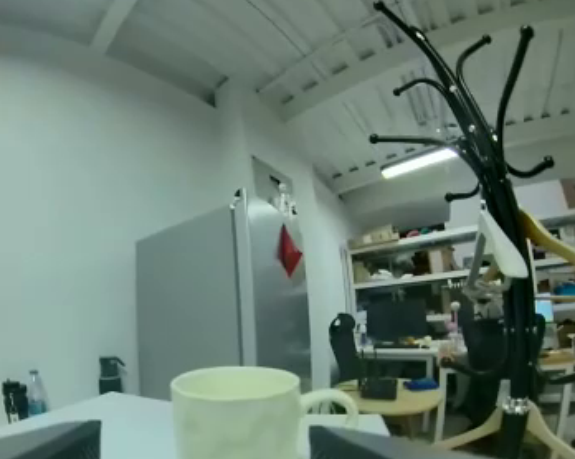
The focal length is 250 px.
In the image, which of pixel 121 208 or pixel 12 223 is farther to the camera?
pixel 121 208

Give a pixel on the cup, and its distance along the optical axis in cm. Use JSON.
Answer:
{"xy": [243, 441], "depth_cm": 9.7}

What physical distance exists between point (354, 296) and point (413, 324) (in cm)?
81.9

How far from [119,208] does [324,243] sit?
7.496ft

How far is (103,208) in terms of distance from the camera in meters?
0.911

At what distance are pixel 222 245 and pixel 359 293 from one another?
9.411ft

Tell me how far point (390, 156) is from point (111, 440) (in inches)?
147.64

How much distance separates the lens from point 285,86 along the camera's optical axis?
216.4 centimetres

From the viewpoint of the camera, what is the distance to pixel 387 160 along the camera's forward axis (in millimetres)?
3458

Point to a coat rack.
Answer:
(486, 131)

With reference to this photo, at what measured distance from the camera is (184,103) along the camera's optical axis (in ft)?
5.327

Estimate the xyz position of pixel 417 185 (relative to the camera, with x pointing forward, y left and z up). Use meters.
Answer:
(3.382, -1.683, 0.609)

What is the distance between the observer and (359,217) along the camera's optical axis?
3750 millimetres

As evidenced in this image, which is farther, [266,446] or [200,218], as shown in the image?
[200,218]

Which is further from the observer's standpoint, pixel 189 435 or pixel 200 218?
pixel 200 218

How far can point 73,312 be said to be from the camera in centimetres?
66.1

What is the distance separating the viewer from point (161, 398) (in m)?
0.674

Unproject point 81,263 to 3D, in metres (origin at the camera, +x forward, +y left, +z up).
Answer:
(0.757, 0.793, -0.090)

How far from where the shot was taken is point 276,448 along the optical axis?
0.105 meters
